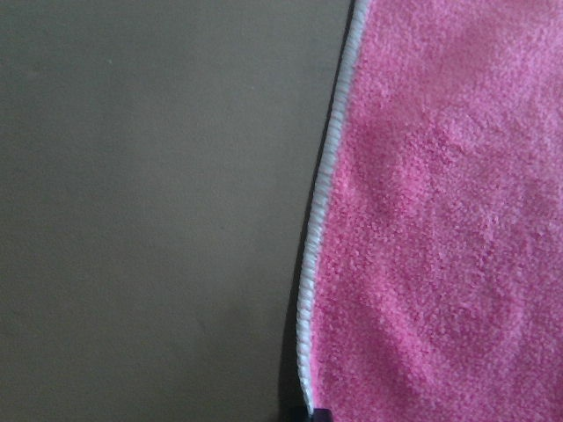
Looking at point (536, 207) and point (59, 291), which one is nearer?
point (59, 291)

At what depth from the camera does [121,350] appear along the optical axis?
0.156m

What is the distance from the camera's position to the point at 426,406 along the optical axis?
162 millimetres

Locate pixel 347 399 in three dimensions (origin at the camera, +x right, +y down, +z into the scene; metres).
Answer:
(0.026, 0.073, 0.160)

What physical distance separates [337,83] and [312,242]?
70mm

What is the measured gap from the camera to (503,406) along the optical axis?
0.166 meters

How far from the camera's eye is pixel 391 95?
0.178 meters

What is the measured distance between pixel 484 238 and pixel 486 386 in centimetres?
6.0

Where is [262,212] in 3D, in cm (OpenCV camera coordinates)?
(-0.8, 0.0, 16.8)

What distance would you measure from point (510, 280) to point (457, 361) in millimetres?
41

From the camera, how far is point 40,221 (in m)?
0.158

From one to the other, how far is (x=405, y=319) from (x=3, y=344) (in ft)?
0.505

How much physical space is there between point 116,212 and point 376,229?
105 millimetres

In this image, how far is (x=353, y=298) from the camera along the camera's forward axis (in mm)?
164

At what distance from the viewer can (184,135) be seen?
16.8 centimetres

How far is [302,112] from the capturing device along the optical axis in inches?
6.87

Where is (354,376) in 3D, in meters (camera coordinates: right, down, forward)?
(0.028, 0.064, 0.160)

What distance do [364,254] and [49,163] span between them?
0.130 meters

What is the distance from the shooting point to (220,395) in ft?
0.518
